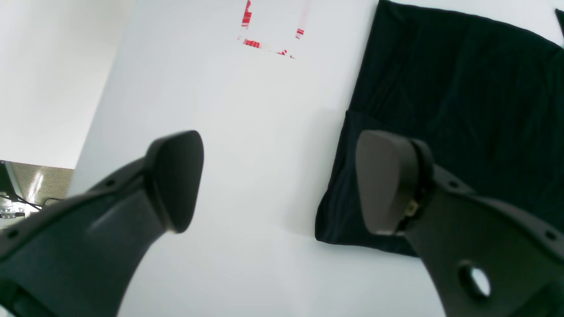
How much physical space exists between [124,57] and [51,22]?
0.207 metres

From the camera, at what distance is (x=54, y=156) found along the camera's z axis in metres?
0.346

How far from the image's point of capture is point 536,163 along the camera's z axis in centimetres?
32.4

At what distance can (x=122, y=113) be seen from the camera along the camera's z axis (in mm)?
294

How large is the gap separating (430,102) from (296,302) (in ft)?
1.015

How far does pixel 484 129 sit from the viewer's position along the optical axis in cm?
32.5

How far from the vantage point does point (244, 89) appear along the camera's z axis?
0.310 m

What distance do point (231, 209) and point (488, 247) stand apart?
261mm

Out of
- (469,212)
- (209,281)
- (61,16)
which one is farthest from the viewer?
(61,16)

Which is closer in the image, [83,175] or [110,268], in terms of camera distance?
[110,268]

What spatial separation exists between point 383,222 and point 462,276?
26mm

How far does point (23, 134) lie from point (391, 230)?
1.673ft

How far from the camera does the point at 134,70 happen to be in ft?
0.994

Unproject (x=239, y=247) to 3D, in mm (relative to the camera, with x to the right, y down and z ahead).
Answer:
(-56, 101, 281)

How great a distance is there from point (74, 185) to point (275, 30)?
31.5 centimetres

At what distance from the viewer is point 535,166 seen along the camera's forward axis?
1.059 feet

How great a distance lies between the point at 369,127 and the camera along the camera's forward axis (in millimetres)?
311

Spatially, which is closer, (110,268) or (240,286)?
(110,268)

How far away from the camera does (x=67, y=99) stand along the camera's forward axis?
1.183 ft

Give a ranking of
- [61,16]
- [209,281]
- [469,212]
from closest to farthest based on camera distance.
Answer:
[469,212] < [209,281] < [61,16]

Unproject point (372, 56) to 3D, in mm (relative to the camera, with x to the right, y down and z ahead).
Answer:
(117, -144, 327)

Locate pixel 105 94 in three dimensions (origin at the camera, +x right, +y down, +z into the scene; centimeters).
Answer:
(-22.6, -8.2, 29.5)

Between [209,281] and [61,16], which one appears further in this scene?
[61,16]
